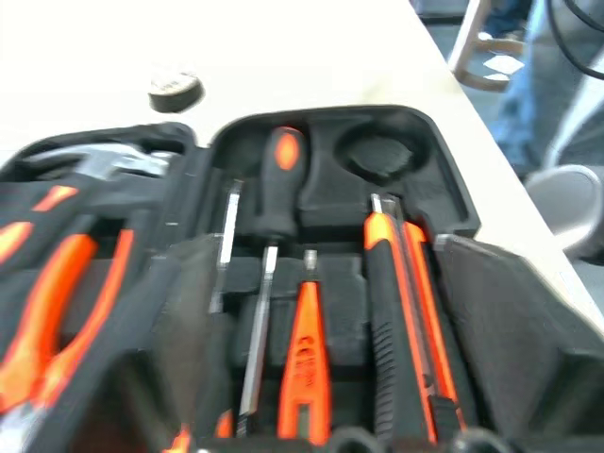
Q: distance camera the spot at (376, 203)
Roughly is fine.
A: About 20 cm.
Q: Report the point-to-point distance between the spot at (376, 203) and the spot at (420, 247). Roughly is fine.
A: 4 cm or so.
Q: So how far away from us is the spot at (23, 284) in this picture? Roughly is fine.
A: The camera is 19 cm from the spot at (23, 284).
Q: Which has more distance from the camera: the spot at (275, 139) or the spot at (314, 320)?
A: the spot at (275, 139)
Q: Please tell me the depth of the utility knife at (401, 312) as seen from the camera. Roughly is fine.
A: Around 15 cm.
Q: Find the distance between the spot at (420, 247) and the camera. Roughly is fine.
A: Estimated at 18 cm.
